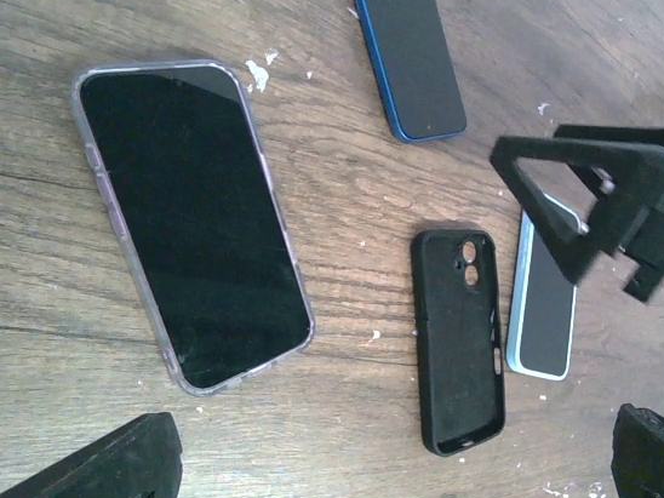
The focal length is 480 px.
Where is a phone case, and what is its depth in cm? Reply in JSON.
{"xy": [456, 313], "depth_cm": 33.3}
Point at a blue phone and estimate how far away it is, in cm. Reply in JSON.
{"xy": [400, 18], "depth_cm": 31.4}
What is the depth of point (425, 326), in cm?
31.2
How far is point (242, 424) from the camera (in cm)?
23.8
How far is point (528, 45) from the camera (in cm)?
42.4
